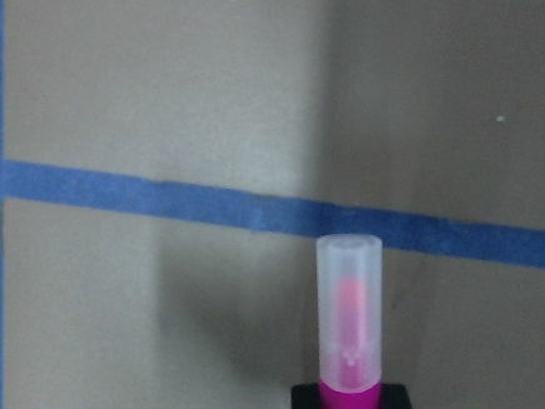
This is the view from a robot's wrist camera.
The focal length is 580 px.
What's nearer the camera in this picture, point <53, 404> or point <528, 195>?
Weighing point <53, 404> against point <528, 195> for camera distance, the nearer is point <528, 195>.
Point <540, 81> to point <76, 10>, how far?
The straight-line distance between point <540, 81> and point <76, 10> is 11 cm.
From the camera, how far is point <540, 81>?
The camera is separated from point <540, 81> by 14 cm.
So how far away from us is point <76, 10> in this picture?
The image puts point <76, 10> at a depth of 14 cm.
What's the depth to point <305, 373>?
Point <305, 373> is at a depth of 16 cm.
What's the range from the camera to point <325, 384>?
The range from the camera to point <325, 384> is 14 cm.
